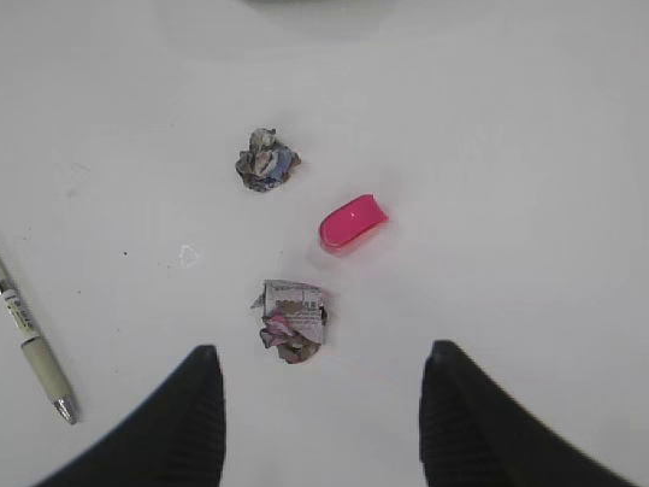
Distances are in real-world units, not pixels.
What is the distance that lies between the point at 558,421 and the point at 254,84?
26.1 centimetres

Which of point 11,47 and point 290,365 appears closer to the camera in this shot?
point 290,365

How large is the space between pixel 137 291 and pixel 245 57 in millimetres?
159

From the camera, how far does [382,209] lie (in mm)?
348

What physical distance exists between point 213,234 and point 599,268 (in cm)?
22.1

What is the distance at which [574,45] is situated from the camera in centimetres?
34.8

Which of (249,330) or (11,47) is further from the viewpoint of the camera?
(11,47)

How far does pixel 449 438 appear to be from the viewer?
0.325ft

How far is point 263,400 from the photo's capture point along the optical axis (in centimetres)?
34.0

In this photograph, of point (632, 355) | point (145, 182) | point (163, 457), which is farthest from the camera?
point (145, 182)

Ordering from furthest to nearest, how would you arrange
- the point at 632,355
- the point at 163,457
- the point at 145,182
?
the point at 145,182
the point at 632,355
the point at 163,457

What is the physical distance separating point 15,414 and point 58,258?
0.310ft

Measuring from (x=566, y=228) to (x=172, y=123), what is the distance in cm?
24.3

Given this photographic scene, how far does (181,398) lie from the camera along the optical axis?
93 millimetres

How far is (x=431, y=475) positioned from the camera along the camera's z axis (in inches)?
4.38

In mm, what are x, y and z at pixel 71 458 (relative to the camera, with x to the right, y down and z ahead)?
(-147, 125, 348)

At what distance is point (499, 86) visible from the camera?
35.0 centimetres

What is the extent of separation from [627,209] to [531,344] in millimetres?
93

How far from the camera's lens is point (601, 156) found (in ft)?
1.108

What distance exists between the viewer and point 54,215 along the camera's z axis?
1.210 feet

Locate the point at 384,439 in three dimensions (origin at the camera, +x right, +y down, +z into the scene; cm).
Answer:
(3.3, 10.9, 33.0)

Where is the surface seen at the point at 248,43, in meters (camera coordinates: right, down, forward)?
(-0.048, -0.125, 0.371)

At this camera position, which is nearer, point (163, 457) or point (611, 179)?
point (163, 457)
